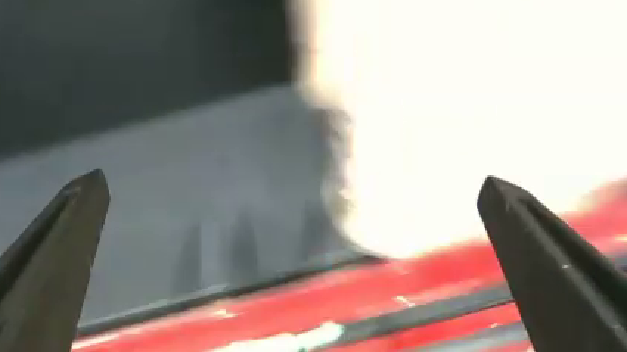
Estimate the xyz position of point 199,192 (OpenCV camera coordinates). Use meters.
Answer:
(-0.074, 0.011, 0.309)

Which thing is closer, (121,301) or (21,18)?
(121,301)

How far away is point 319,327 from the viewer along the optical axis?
0.294 m

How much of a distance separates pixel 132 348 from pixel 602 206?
11.49 inches

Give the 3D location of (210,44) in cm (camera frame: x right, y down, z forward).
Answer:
(-7.8, -9.7, 36.4)

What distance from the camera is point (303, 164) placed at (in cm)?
32.1

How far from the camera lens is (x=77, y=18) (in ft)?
1.227

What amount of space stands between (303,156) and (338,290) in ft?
0.296

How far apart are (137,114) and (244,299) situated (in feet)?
0.502

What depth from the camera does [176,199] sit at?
0.306 m

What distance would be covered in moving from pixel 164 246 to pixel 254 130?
0.099 metres

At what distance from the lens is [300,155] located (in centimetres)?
32.4

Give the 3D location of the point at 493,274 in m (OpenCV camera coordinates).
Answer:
(0.113, 0.064, 0.318)

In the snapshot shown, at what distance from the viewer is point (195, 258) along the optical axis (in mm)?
287

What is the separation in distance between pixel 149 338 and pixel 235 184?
108 mm

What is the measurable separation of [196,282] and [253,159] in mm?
89

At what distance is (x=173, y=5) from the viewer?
38.0cm

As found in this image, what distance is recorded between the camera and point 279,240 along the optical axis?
11.57 inches

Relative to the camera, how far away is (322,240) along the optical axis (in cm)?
29.4
